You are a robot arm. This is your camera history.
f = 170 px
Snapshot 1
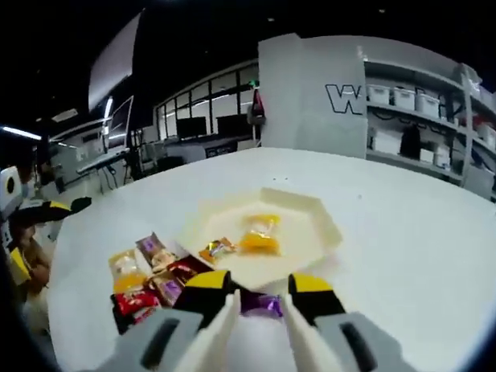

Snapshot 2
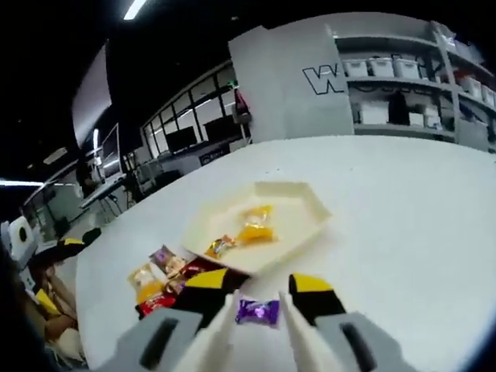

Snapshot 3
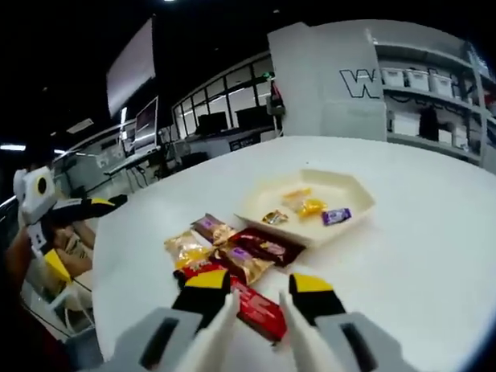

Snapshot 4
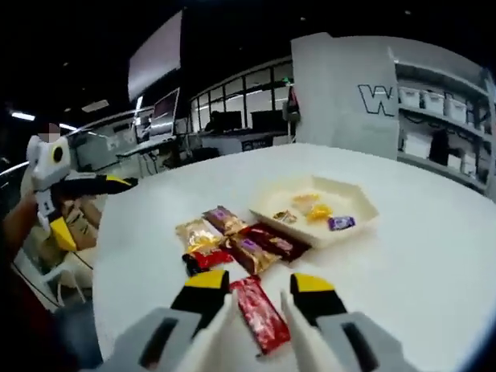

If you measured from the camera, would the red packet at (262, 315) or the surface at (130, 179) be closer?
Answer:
red packet at (262, 315)
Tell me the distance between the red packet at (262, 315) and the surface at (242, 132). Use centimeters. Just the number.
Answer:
280.0
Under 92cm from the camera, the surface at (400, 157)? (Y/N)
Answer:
N
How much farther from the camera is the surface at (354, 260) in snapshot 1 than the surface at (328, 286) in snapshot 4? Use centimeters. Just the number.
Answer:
8.8
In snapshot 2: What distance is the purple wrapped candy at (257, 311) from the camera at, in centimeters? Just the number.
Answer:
12.2
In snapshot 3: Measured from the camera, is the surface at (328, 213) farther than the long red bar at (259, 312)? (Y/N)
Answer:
Y
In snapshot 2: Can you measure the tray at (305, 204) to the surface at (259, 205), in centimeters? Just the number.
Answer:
8.9
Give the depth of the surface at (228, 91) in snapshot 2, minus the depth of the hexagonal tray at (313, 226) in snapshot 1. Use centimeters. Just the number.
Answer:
300.9
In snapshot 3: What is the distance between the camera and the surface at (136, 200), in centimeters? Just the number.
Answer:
47.3
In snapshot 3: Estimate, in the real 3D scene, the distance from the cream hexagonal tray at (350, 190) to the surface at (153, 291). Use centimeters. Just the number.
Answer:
34.0
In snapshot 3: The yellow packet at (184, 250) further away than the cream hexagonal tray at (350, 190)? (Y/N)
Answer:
N
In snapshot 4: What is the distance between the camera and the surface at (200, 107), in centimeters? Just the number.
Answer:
518.9
